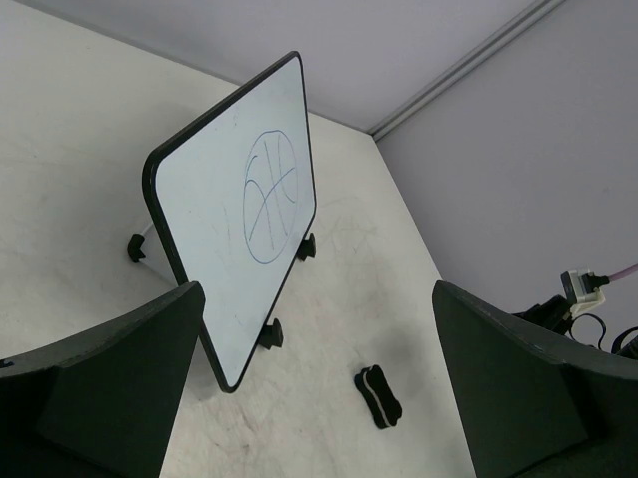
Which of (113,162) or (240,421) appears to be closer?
(240,421)

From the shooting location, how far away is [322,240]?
57.8cm

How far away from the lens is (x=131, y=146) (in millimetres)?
395

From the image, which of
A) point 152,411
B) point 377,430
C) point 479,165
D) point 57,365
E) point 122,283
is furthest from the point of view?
point 479,165

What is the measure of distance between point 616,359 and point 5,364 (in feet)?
0.393

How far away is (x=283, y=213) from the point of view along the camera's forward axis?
421 mm

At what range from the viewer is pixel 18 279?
269 mm

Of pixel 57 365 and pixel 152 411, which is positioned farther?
pixel 152 411

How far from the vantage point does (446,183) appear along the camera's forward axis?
0.887 meters

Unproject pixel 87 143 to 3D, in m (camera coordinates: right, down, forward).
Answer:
(-0.213, -0.088, 0.360)

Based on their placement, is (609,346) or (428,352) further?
(609,346)

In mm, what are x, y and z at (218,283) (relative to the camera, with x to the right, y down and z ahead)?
(-73, 32, 285)

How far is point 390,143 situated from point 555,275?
1.550 ft

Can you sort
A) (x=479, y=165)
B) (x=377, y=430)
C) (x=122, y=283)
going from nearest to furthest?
(x=122, y=283) → (x=377, y=430) → (x=479, y=165)

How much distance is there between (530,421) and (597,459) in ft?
0.058

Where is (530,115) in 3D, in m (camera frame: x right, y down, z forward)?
(0.426, -0.248, 0.783)

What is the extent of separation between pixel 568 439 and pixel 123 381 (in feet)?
0.305

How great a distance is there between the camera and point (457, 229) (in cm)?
86.9

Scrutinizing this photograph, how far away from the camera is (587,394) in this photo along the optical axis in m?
0.064

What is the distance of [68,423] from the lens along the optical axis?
2.82 inches

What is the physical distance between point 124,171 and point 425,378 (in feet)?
1.645

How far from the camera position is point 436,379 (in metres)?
0.620

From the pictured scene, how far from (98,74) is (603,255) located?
2.741 ft
